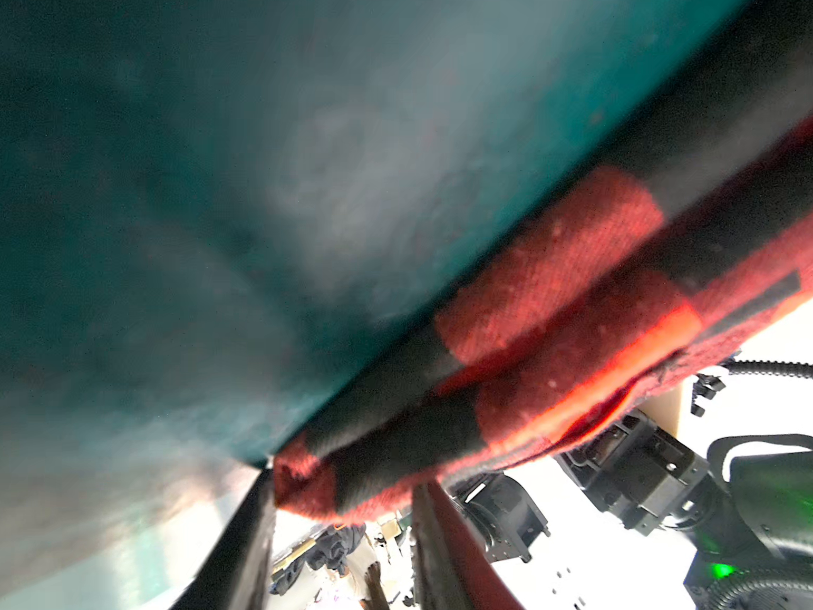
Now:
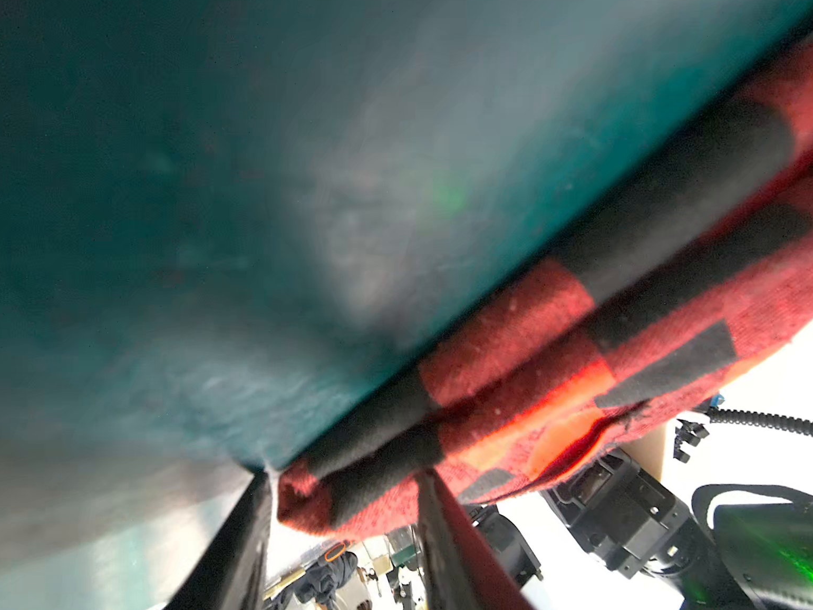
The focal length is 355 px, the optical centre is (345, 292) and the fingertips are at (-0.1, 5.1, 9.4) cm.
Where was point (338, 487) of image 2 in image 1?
[343, 468]
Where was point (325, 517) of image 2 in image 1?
[329, 502]
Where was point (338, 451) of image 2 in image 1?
[341, 425]
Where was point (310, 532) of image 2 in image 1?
[313, 517]
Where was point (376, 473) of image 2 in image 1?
[386, 448]
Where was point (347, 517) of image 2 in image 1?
[356, 502]
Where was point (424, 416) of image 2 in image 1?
[444, 378]
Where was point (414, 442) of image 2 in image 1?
[431, 409]
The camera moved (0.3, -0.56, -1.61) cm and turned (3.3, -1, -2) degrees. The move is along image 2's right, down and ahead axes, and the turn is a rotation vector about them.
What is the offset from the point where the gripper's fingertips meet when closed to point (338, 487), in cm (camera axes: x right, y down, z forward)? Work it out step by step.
Match in image 1: (343, 468)
Lens distortion: small
With the camera's turn undone = (343, 468) rotated by (-3.3, 1, 2) degrees = (343, 494)
Shift in y = 494 - 487 = 7 px, too small to triangulate
Estimated depth ≈ 10.0 cm
Right of the camera ≈ -0.2 cm
Down from the camera ≈ 5.1 cm
Offset = (right, down, depth) - fingertips = (-0.2, 5.1, 10.0) - (-0.1, 5.1, 9.4) = (-0.1, 0.0, 0.6) cm
Is that point where the fingertips would close? maybe
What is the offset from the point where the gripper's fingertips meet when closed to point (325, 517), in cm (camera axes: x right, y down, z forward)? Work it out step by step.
Match in image 1: (329, 502)
Lens distortion: small, but non-square pixels can throw off triangulation
Estimated depth ≈ 10.0 cm
Right of the camera ≈ -0.6 cm
Down from the camera ≈ 6.0 cm
Offset = (right, down, depth) - fingertips = (-0.6, 6.0, 10.0) - (-0.1, 5.1, 9.4) = (-0.5, 0.9, 0.6) cm
Is that point where the fingertips would close? maybe
